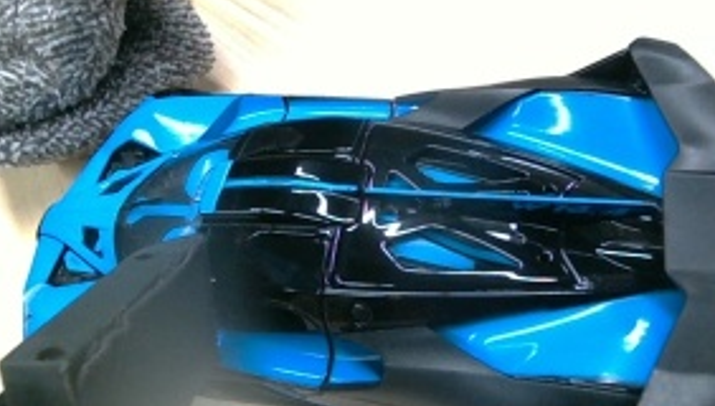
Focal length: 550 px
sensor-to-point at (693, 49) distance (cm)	13.2
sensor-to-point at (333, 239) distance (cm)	8.2
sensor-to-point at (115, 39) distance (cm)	14.6
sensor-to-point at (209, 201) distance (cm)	9.3
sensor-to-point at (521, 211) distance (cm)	7.8
